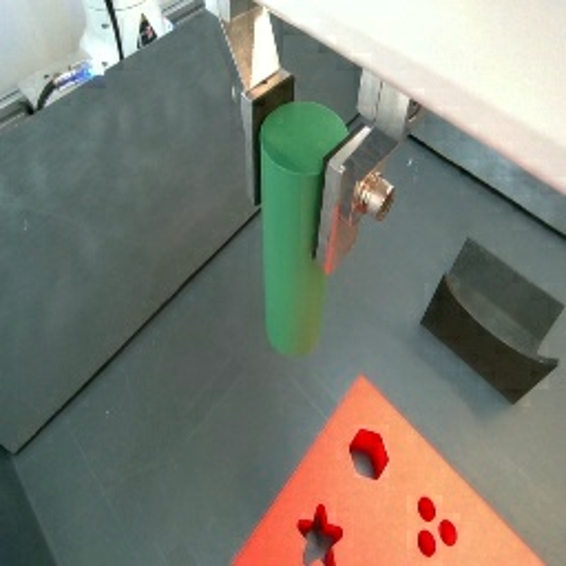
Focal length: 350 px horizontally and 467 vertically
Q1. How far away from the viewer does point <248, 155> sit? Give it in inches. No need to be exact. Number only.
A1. 6

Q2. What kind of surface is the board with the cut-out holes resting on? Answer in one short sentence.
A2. It rests on a flat, smooth grey surface.

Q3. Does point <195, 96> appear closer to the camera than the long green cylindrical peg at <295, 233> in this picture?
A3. no

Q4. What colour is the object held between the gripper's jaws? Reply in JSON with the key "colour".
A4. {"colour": "green"}

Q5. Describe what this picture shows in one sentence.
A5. A robot gripper holds a green cylinder above a grey surface, with a red-orange board with shaped holes and a dark block with a curved cutout nearby.

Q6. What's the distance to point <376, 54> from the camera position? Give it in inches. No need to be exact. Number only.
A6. 3

